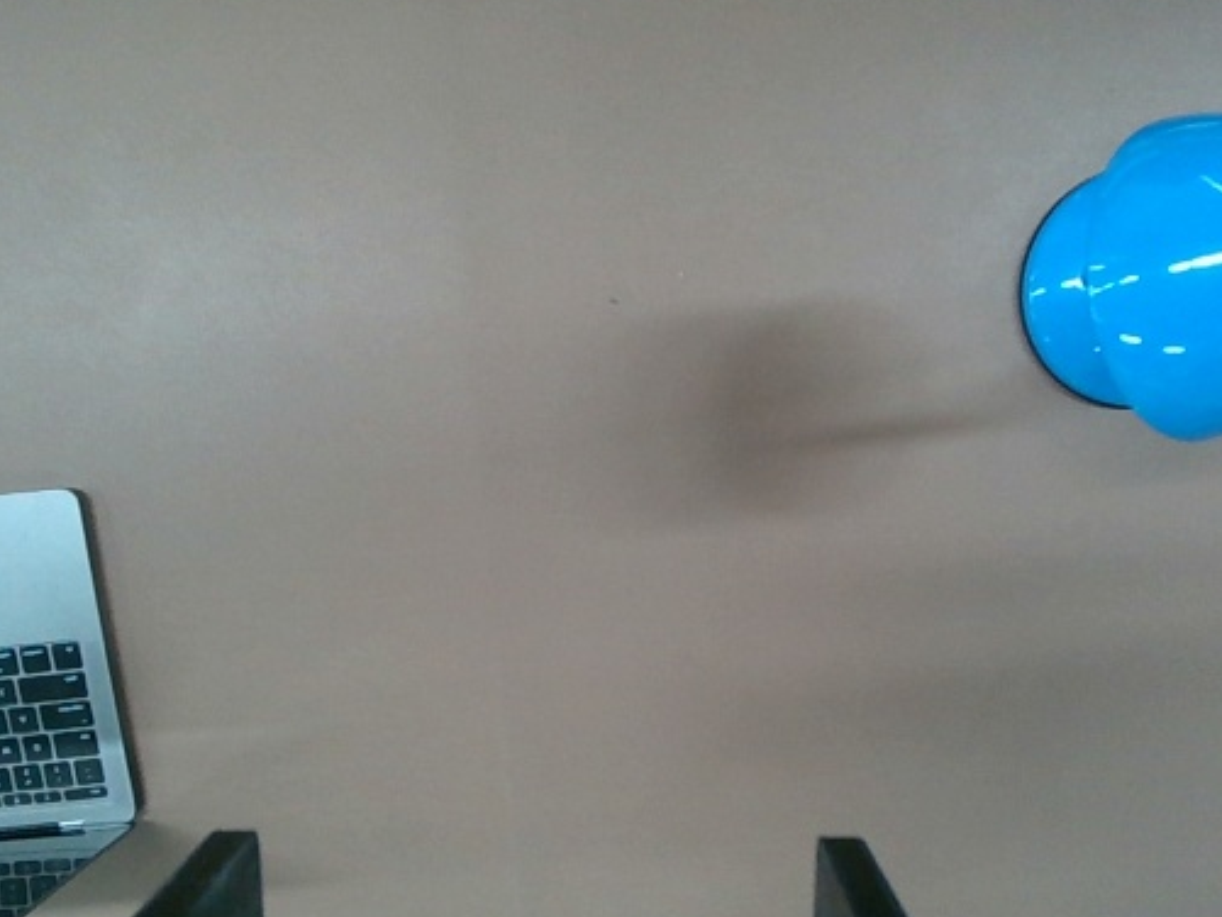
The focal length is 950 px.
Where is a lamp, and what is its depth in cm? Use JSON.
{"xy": [1201, 284], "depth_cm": 31.8}
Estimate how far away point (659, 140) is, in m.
0.540
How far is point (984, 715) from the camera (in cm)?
59.2
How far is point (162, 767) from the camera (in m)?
0.588
